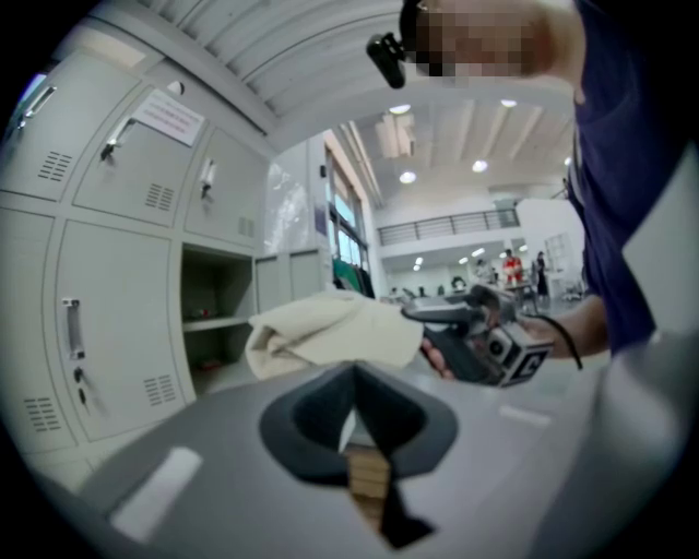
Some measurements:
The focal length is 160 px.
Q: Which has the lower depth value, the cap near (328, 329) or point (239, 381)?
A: the cap near (328, 329)
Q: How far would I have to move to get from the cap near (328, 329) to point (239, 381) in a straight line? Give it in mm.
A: 509 mm
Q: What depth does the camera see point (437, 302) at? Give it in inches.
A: 7.3 in
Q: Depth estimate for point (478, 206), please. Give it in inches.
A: 178.7 in
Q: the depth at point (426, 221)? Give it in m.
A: 5.193 m
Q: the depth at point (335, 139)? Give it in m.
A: 2.962 m
